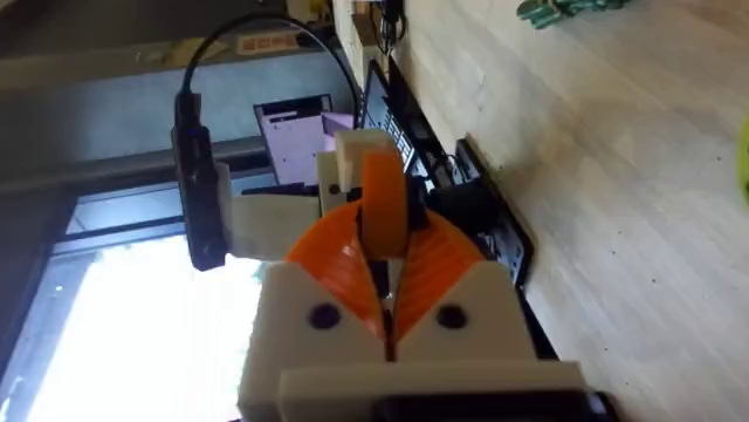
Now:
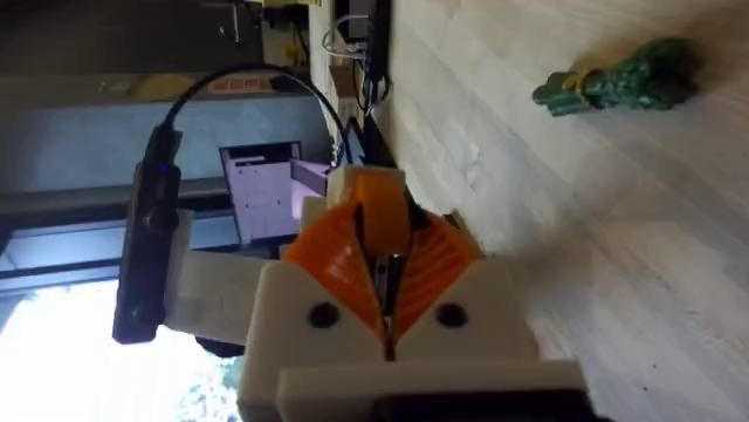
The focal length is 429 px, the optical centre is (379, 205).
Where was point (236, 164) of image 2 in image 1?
[271, 120]
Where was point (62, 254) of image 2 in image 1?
[122, 217]
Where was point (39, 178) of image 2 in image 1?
[94, 147]
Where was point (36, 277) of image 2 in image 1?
[103, 238]
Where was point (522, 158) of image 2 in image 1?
[518, 75]
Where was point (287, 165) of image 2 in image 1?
[318, 119]
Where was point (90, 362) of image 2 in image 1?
[159, 311]
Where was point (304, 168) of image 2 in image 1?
[334, 121]
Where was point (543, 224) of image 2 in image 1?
[539, 132]
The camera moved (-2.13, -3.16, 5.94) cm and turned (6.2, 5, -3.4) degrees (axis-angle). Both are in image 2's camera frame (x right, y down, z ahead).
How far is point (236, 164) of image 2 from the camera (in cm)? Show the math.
In image 1: (271, 120)
Lens distortion: small
With the camera's turn undone = (271, 120) rotated by (-6.2, -5, 3.4) degrees = (236, 158)
Disparity in y = 158 - 164 = -6 px, too small to triangulate
Estimated depth ≈ 201.6 cm
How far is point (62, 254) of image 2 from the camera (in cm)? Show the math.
In image 1: (122, 217)
Lens distortion: small
With the camera's turn undone = (122, 217) rotated by (-6.2, -5, 3.4) degrees = (64, 248)
Disparity in y = 248 - 254 = -6 px, too small to triangulate
Estimated depth ≈ 272.3 cm
